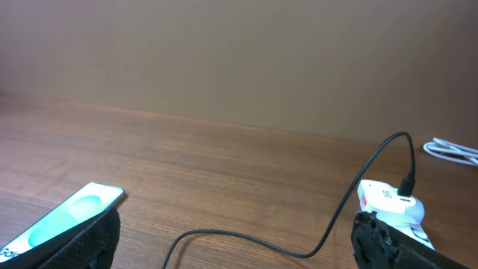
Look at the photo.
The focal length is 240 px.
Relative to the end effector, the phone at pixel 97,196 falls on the left.
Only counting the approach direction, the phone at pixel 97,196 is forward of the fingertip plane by 21.0 cm.
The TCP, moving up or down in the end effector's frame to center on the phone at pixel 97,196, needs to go 16.0 cm down.
